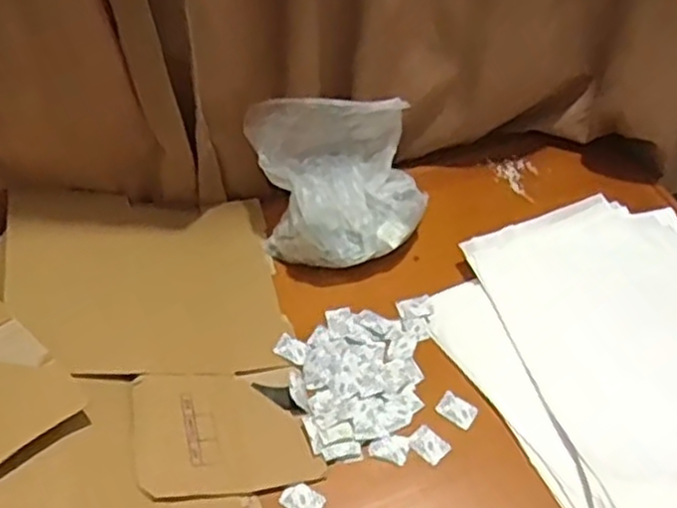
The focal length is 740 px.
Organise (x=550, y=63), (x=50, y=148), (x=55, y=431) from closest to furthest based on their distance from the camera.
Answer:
(x=55, y=431) < (x=50, y=148) < (x=550, y=63)

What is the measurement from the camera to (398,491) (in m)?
0.75

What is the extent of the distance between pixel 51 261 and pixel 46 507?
0.29 m

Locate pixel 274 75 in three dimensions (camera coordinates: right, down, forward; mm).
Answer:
(-74, -208, 861)

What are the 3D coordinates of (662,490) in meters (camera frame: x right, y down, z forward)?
(0.309, 0.225, 0.711)

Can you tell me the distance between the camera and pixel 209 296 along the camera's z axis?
86.6 centimetres

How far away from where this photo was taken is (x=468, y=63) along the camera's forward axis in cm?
93.3

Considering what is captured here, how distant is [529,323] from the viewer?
0.86 meters

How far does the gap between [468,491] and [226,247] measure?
0.41m

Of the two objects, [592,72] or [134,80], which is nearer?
[134,80]

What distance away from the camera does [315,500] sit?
2.419 ft

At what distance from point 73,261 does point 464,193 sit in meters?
0.51

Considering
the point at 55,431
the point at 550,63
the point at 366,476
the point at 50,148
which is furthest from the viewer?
the point at 550,63

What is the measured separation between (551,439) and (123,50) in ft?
1.94

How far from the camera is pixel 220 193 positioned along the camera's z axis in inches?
38.54

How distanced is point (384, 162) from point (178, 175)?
255mm

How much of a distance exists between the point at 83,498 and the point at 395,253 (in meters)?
0.47

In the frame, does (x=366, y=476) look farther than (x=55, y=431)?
Yes

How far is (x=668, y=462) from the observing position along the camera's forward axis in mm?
732

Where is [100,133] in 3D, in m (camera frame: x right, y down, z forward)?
(-0.271, -0.137, 0.841)

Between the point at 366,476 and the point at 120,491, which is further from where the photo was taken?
the point at 366,476

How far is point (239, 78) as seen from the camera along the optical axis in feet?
2.81

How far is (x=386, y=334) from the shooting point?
34.05 inches
